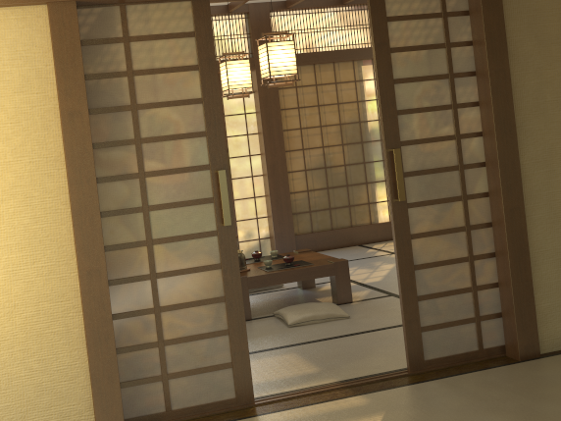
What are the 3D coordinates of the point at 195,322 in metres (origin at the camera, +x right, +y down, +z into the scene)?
(-0.46, 0.60, 4.71)

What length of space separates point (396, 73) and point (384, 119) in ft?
0.92

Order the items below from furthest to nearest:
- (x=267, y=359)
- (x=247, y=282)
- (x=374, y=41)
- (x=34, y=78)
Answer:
(x=247, y=282) > (x=267, y=359) > (x=374, y=41) > (x=34, y=78)

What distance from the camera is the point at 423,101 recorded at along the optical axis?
200 inches

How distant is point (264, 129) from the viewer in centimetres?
1013

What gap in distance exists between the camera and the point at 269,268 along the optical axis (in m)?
7.24

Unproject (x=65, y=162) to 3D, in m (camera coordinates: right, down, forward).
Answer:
(-1.08, -0.24, 4.33)

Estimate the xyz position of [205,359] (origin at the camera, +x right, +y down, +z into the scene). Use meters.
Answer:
(-0.41, 0.80, 4.74)

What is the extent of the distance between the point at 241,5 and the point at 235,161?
1849mm

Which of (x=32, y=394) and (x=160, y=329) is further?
(x=160, y=329)

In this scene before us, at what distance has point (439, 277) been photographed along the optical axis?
5157 millimetres

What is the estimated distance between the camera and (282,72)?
6214 millimetres

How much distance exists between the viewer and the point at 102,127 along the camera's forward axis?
14.8 feet

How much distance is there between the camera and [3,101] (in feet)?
13.8

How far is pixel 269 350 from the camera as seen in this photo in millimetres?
5938

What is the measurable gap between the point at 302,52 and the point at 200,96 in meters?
5.85

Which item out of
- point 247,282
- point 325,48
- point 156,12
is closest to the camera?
point 156,12

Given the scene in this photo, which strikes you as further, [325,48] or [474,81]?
[325,48]

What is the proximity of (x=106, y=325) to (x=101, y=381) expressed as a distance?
0.92ft

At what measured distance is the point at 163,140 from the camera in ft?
15.1

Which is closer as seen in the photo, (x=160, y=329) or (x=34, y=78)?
(x=34, y=78)

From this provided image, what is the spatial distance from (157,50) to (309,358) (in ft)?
7.36

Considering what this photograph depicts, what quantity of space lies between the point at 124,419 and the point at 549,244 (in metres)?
2.64
